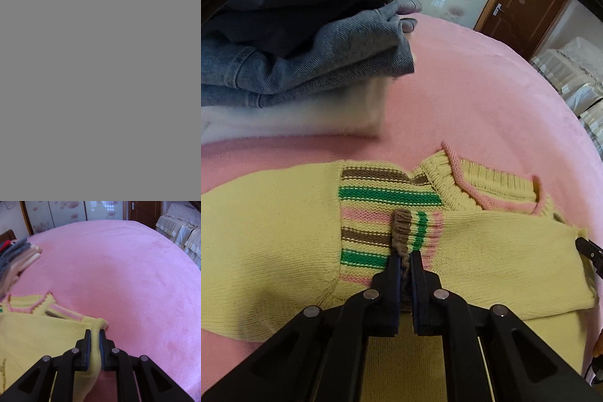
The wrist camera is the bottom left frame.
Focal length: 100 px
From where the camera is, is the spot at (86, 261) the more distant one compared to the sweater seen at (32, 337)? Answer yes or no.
Yes

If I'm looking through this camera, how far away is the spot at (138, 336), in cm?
It's roughly 11 cm from the lens.

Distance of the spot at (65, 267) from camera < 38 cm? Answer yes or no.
Yes

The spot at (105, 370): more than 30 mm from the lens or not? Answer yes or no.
Yes

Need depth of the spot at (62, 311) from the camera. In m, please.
Depth: 0.13 m.

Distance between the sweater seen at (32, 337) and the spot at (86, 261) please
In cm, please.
The distance is about 20 cm.

